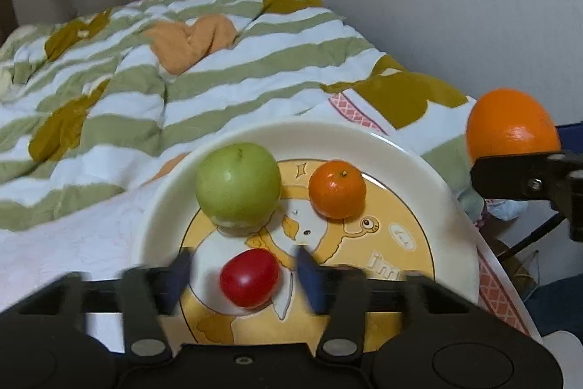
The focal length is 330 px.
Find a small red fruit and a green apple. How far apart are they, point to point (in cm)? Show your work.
Small red fruit: pixel (249, 276), depth ≈ 16.5 cm
Green apple: pixel (237, 180), depth ≈ 18.1 cm
Offset in the image plane ≈ 5.1 cm
Depth offset = 18.1 − 16.5 = 1.6 cm
Total distance = √(offset in the image plane² + depth offset²) = √(5.1² + 1.6²) = 5.3 cm
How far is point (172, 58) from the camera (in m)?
0.643
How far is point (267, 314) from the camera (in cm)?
17.4
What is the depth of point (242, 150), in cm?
18.5
